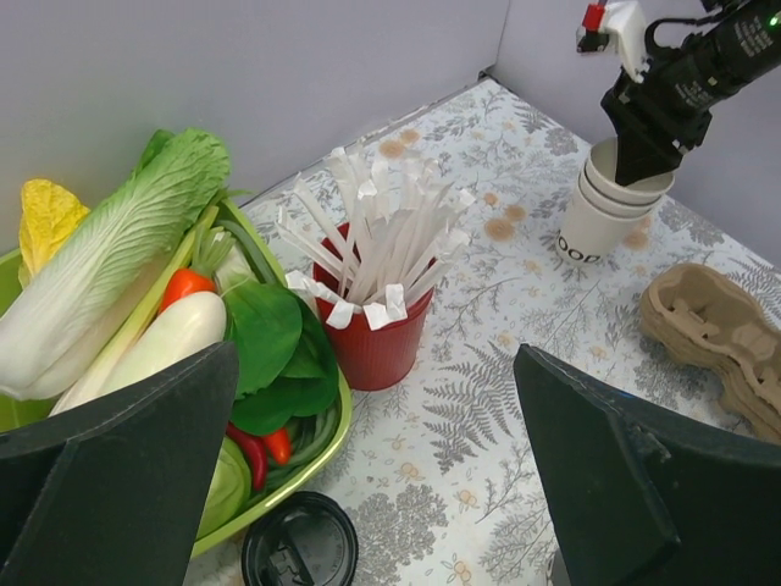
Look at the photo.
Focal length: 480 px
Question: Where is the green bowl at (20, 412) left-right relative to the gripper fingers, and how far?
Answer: 315 mm left.

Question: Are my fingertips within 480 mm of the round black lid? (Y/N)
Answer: Y.

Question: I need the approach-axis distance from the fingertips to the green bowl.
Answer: Approximately 104 mm.

